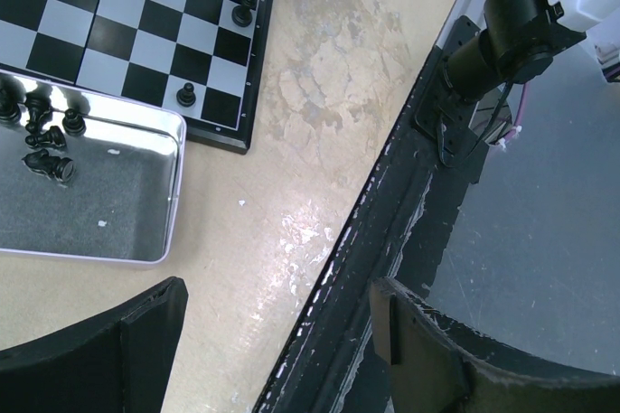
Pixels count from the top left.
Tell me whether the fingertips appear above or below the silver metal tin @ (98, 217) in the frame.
below

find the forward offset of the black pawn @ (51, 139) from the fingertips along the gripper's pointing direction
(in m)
0.153 m

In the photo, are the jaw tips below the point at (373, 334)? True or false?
false

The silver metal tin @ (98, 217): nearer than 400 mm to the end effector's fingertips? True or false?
true

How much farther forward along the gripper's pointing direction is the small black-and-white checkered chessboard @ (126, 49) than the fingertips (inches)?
9.2 in

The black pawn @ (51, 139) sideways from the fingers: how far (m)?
left 0.177 m

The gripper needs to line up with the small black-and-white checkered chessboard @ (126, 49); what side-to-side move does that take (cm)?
left 13.6 cm

